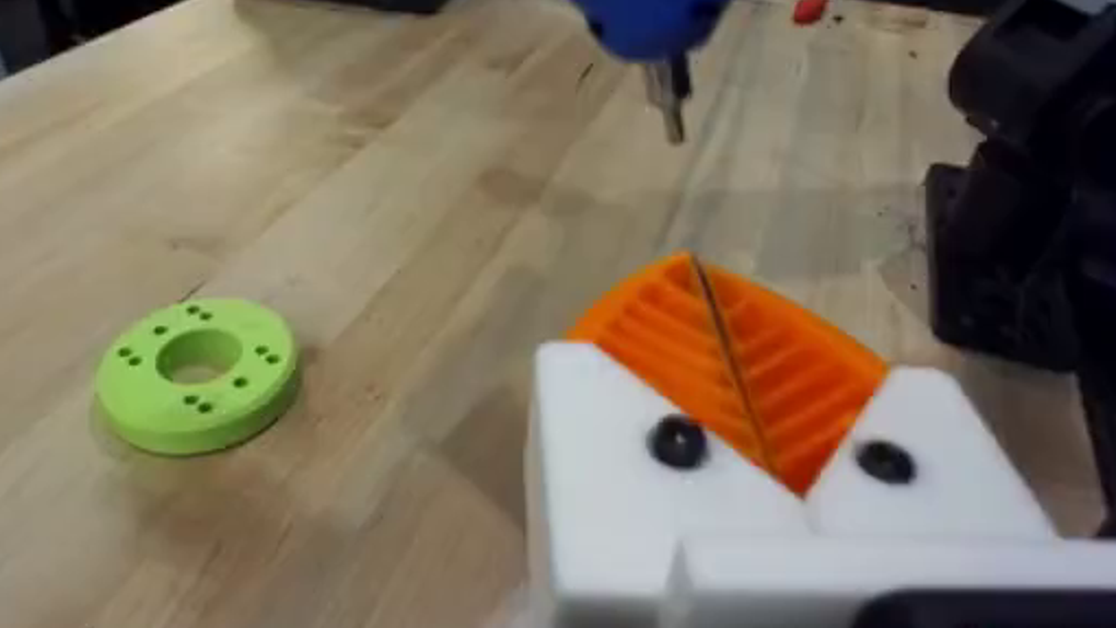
In the real world, how wide is the lime-green disc near 195,370 in cm?
~8.7 centimeters
the depth at the lime-green disc near 195,370 in cm?
~38.6 centimeters
